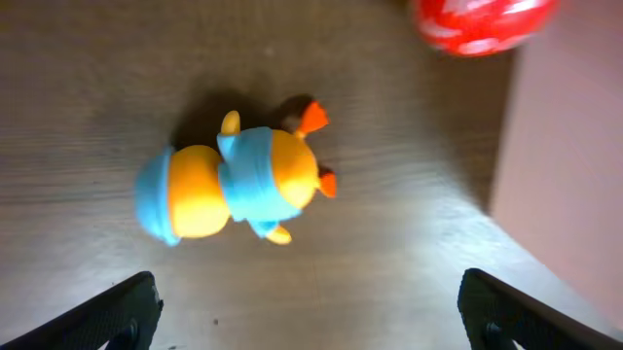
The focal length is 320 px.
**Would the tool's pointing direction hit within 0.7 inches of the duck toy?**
no

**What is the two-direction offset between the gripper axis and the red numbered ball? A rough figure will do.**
3 inches to the right, 3 inches up

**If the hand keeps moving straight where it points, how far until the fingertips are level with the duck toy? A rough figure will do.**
about 3 inches

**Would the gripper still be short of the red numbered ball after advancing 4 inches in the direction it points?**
no

